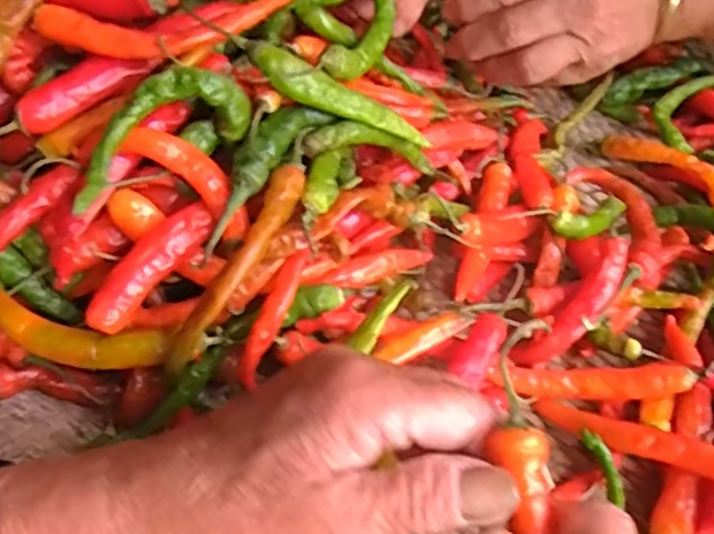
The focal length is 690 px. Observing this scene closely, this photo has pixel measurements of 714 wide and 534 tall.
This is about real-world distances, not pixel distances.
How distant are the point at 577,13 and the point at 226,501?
290 millimetres

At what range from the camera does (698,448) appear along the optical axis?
0.296m

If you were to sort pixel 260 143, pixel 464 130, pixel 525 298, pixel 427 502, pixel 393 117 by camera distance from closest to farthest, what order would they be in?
pixel 427 502 < pixel 260 143 < pixel 393 117 < pixel 525 298 < pixel 464 130

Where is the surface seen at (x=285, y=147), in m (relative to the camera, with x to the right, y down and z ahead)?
(-0.030, -0.050, 0.290)

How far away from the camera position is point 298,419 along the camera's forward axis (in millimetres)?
197

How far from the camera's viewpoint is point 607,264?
0.342 m

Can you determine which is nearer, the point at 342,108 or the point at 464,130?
the point at 342,108

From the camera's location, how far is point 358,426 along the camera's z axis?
7.74 inches

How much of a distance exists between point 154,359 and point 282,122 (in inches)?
4.37

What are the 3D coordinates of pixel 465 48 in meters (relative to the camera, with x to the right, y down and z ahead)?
(0.058, -0.117, 0.369)

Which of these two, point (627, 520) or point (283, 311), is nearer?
point (627, 520)

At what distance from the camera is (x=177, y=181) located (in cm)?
28.9

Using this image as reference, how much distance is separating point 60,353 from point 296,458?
129mm

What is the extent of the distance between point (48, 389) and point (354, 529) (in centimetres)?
16.6

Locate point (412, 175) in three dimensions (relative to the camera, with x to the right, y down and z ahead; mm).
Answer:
(28, -46, 344)

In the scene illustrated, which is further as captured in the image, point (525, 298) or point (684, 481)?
point (525, 298)

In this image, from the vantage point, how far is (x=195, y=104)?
0.954ft

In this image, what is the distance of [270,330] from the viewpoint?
281 mm

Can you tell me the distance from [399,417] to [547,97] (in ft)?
1.202

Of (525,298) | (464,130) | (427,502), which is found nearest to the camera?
(427,502)

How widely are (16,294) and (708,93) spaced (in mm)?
449

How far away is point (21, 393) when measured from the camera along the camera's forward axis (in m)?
0.289

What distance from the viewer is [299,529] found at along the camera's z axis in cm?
19.0
